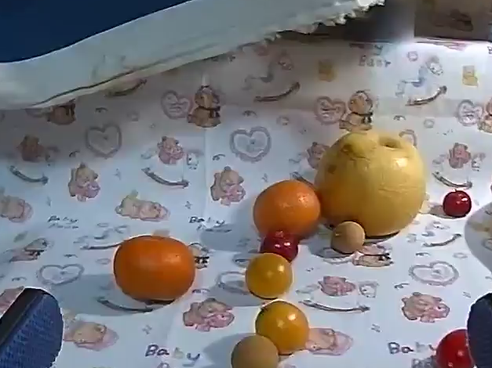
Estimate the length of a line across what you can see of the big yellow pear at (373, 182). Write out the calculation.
Actual span ≈ 8.6 cm
Edge pixels: (319, 165), (425, 198)
Span in pixels = √((425 - 319)² + (198 - 165)²) = 111 px
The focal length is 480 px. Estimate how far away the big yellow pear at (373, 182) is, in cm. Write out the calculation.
Distance from the camera = focal length · actual span / span in pixels = 480 · 8.6 / 111 = 37.2 cm
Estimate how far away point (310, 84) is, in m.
0.403
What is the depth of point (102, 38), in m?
0.337
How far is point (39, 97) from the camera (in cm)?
33.2
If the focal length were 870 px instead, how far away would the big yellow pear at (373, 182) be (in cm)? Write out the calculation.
Distance from the camera = focal length · actual span / span in pixels = 870 · 8.6 / 111 = 67.4 cm
